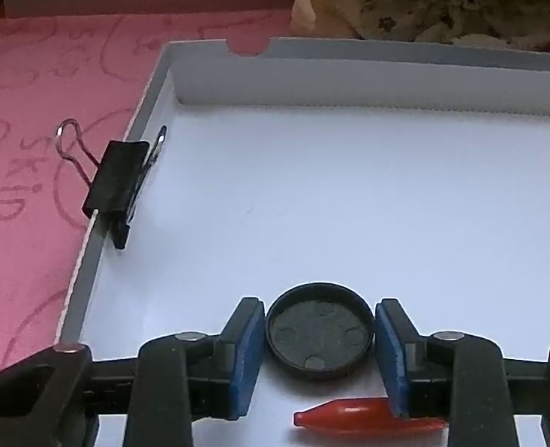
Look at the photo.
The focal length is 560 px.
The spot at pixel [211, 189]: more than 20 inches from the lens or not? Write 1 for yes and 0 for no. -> 0
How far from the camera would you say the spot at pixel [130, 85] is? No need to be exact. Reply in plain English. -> The camera is 11 inches from the spot at pixel [130, 85].
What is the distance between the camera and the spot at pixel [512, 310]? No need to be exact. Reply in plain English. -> Close to 7 inches.
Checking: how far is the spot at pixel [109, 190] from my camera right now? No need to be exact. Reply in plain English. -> Close to 7 inches.
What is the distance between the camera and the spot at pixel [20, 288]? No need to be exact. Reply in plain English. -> The camera is 8 inches from the spot at pixel [20, 288].
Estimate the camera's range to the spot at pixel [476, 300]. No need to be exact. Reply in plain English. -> The depth is 7 inches.
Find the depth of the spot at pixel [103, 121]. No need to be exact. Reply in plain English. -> I'd say 10 inches.
